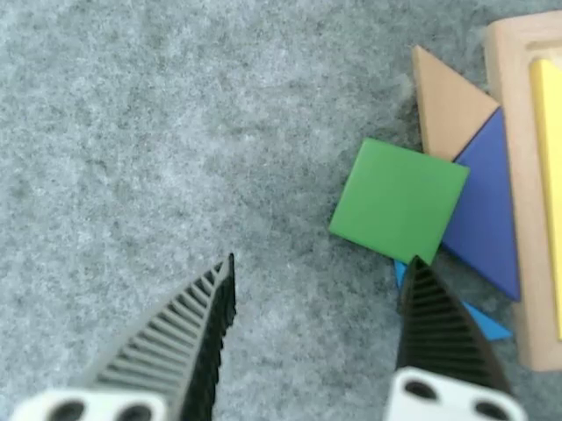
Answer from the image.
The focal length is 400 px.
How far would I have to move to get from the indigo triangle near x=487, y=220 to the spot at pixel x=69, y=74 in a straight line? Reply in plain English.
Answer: Roughly 0.160 metres.
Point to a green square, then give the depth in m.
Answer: x=399, y=200, 0.130 metres
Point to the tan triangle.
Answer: x=448, y=105
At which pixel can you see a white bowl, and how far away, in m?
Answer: I don't see the white bowl anywhere in the frame.
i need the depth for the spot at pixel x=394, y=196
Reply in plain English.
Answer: Around 0.130 metres.
